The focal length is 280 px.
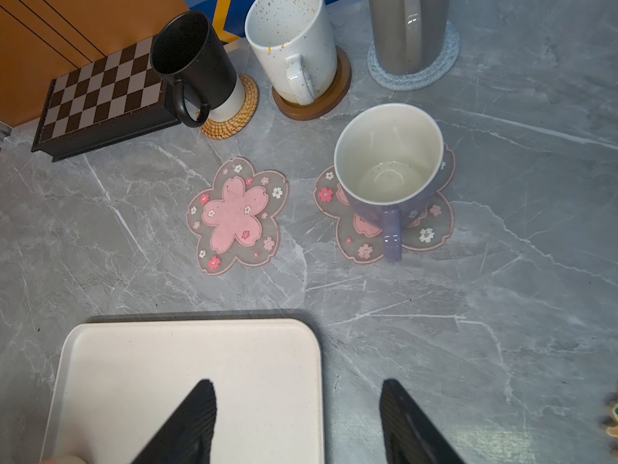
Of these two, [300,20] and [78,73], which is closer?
[300,20]

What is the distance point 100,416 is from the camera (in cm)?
35.5

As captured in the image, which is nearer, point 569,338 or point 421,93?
point 569,338

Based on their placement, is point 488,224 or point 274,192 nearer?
point 488,224

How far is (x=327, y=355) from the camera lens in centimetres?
29.5

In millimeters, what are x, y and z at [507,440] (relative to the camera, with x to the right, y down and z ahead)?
(159, 157, 237)

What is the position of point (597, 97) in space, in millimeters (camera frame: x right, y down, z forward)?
(274, -120, 284)

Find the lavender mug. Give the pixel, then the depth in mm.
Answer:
[387, 169], 316 mm

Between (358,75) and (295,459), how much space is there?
0.418 meters

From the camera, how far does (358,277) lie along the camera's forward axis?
0.306 meters

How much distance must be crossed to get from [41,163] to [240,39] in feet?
1.549

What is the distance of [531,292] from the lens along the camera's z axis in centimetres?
25.8

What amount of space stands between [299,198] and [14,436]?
0.524m

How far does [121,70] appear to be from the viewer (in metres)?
0.487

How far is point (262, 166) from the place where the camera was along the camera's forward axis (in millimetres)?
385

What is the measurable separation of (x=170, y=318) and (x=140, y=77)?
375 millimetres

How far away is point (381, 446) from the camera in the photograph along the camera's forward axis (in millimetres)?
261

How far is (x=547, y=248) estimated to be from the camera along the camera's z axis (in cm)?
26.4

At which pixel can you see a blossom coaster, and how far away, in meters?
(353, 240), 0.318 meters
